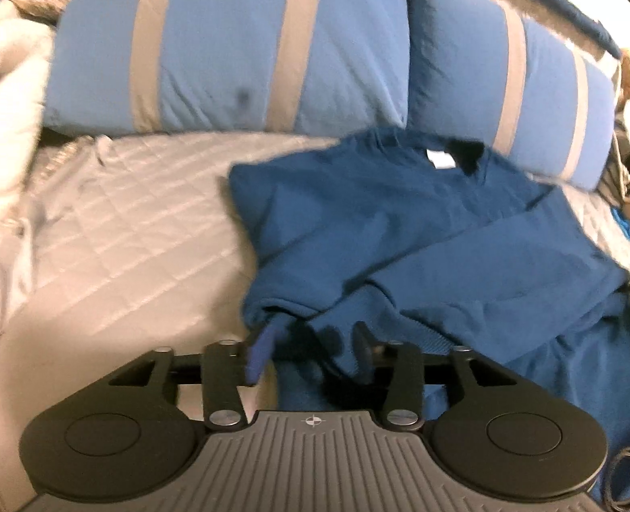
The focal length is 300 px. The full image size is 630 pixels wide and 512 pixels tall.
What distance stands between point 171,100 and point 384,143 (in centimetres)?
30.0

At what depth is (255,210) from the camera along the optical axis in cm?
26.4

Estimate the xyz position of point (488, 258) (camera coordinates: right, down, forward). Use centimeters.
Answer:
(16.5, 0.2, 24.9)

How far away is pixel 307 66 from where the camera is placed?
347 millimetres

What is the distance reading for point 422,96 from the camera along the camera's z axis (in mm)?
405

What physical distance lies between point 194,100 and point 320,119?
0.183m

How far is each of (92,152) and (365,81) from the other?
40.1 centimetres

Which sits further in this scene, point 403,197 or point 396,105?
point 396,105

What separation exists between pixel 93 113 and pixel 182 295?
0.328 metres

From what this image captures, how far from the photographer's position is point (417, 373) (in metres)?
0.080

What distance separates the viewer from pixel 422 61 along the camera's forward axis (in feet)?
1.230

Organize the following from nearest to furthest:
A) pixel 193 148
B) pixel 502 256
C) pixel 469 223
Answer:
pixel 502 256, pixel 469 223, pixel 193 148

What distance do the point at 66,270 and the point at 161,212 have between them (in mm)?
116

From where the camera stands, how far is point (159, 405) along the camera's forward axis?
0.060 metres

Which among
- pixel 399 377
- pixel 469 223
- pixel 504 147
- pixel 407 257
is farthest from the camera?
pixel 504 147

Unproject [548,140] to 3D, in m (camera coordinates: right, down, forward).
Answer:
(0.465, -0.232, 0.424)

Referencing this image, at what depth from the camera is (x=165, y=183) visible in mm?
310

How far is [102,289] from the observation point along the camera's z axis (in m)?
0.200

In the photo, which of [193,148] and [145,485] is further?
[193,148]

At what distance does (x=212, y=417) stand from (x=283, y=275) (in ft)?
0.447

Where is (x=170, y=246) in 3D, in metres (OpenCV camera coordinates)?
(-0.130, -0.009, 0.245)

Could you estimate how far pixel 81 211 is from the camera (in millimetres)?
261
